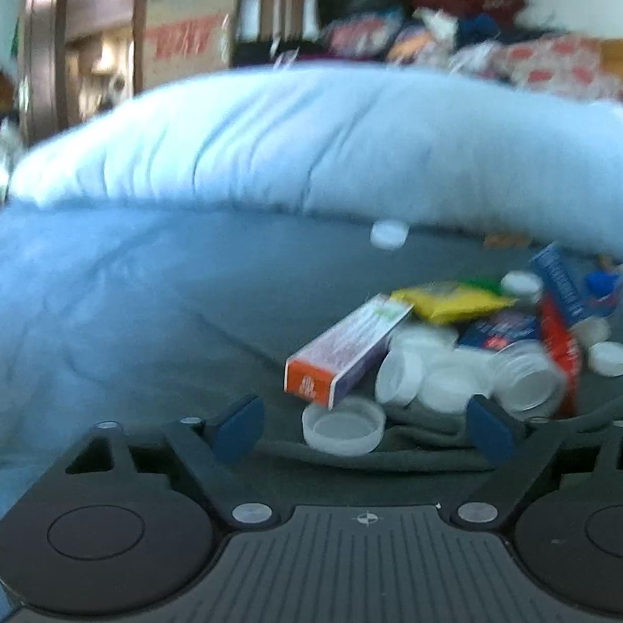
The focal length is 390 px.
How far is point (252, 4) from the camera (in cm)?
142.9
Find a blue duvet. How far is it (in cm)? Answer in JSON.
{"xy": [359, 142], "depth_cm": 43.9}
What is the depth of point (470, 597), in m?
0.039
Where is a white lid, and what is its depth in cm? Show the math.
Position in the image: (344, 426)
Edges: (302, 426), (385, 426)
Apparent size = 385 - 302 = 83 px
True size ≈ 4.1 cm
Depth = focal length × true size / apparent size = 390 × 4.1 / 83 = 19.3 cm
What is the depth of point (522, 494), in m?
0.062
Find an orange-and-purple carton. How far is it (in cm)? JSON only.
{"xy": [349, 352], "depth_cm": 21.1}
